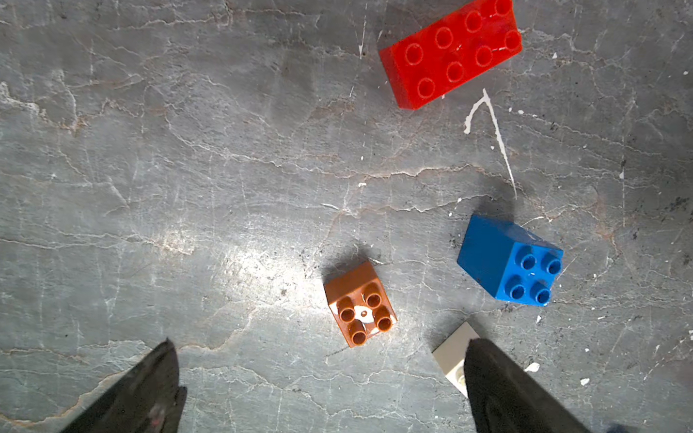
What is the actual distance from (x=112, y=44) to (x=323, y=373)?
0.690ft

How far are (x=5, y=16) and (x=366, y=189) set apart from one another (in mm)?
186

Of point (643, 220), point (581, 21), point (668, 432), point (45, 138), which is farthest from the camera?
point (668, 432)

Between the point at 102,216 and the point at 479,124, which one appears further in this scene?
the point at 479,124

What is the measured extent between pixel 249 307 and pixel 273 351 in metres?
0.03

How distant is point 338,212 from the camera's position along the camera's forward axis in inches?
7.48

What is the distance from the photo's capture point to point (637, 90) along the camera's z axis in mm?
207

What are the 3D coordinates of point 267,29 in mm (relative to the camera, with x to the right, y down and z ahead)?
(-39, -87, 152)

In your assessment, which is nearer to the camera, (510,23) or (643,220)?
(510,23)

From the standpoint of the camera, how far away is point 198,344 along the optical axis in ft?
0.65

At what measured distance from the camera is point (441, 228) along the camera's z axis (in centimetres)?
20.8

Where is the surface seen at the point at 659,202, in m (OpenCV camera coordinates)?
(0.212, -0.010, 0.237)

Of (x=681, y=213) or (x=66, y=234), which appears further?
(x=681, y=213)

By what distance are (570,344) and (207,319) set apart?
0.26 m

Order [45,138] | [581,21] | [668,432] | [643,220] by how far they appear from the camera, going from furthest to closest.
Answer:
[668,432] > [643,220] > [581,21] > [45,138]

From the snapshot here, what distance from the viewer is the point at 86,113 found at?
14.6 cm

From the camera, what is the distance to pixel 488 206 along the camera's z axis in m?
0.21

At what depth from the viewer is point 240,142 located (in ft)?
0.54

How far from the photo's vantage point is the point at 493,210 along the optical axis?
0.21m

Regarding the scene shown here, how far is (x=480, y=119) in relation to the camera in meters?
0.19

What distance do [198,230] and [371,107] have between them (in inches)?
4.45

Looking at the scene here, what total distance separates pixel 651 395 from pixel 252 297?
13.02 inches

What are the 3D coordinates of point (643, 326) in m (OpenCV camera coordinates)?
(0.223, 0.076, 0.271)
